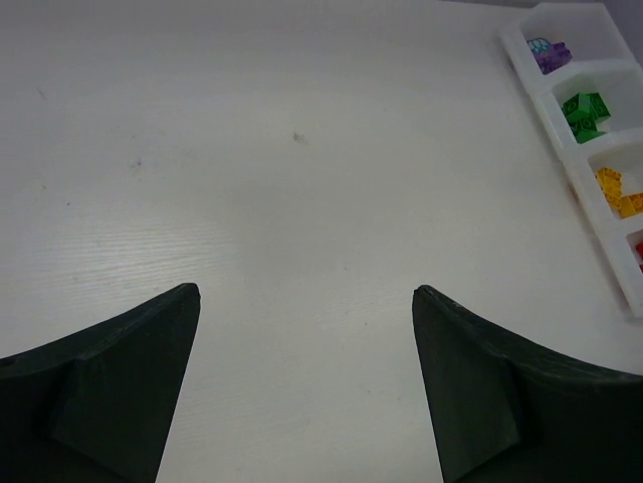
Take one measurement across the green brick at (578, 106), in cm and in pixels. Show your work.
True size: about 4.5 cm
Edges: (563, 112), (590, 103)
Size in pixels = sqrt((590 - 563)^2 + (112 - 103)^2) = 28 px
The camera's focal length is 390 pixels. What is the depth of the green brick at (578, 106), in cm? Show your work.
Depth = focal length * true size / size in pixels = 390 * 4.5 / 28 = 62.7 cm
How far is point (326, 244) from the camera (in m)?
0.464
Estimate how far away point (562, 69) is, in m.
0.574
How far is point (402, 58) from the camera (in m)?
0.589
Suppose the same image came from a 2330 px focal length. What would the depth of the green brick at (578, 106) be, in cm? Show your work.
Depth = focal length * true size / size in pixels = 2330 * 4.5 / 28 = 374.5 cm
